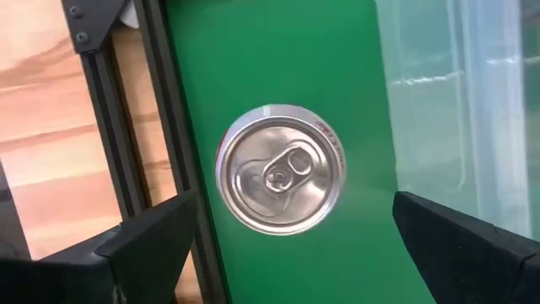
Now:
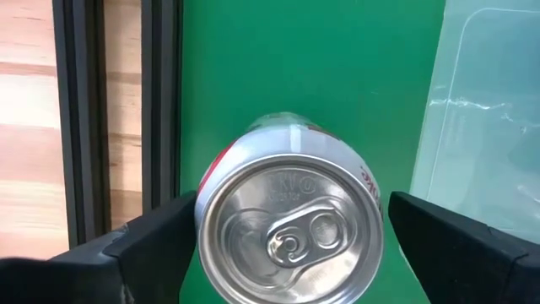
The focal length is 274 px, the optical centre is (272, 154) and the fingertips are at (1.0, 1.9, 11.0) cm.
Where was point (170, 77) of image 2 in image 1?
[180, 106]
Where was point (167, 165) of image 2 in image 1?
[193, 176]
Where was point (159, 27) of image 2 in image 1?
[163, 70]
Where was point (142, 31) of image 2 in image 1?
[151, 76]
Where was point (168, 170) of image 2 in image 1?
[195, 180]
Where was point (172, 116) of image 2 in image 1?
[188, 136]
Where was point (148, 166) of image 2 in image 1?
[179, 181]
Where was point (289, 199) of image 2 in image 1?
[271, 148]
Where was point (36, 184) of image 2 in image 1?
[98, 218]
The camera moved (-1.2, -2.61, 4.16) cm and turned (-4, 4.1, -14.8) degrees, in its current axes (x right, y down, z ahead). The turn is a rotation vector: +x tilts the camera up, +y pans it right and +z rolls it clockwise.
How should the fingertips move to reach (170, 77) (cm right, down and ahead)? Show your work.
In image 1: (180, 106)
Lens distortion: small
Corrected for the turn = (180, 106) rotated by (4, -4.1, 14.8) degrees = (175, 59)
Parallax in y = 59 - 77 = -18 px
Pixels from centre = 59 - 154 = -95 px
Depth = (focal length * move down - pixels from centre * move ahead) / parallax = (274 * (-2.61) - (-95) * 4.16) / (-18) = (-715.14 - (-395.2)) / (-18) = -319.94 / (-18) = 17.8 cm
Right of the camera = (x - centre x) * depth / focal length = (170 - 272) * 17.8 / 274 = -6.6 cm
Down from the camera = (y - centre y) * depth / focal length = (77 - 154) * 17.8 / 274 = -5.0 cm
Offset = (right, down, depth) - fingertips = (-6.6, -5.0, 17.8) - (1.0, 1.9, 11.0) = (-7.6, -6.9, 6.8) cm
Between the fingers? no
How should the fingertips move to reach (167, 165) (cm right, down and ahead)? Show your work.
In image 1: (193, 176)
Lens distortion: small
Corrected for the turn = (193, 176) rotated by (4, -4.1, 14.8) degrees = (171, 133)
Parallax in y = 133 - 165 = -32 px
Pixels from centre = 133 - 154 = -21 px
Depth = (focal length * move down - pixels from centre * move ahead) / parallax = (274 * (-2.61) - (-21) * 4.16) / (-32) = (-715.14 - (-87.36)) / (-32) = -627.78 / (-32) = 19.6 cm
Right of the camera = (x - centre x) * depth / focal length = (167 - 272) * 19.6 / 274 = -7.5 cm
Down from the camera = (y - centre y) * depth / focal length = (165 - 154) * 19.6 / 274 = 0.8 cm
Offset = (right, down, depth) - fingertips = (-7.5, 0.8, 19.6) - (1.0, 1.9, 11.0) = (-8.5, -1.1, 8.6) cm
Between the fingers? no
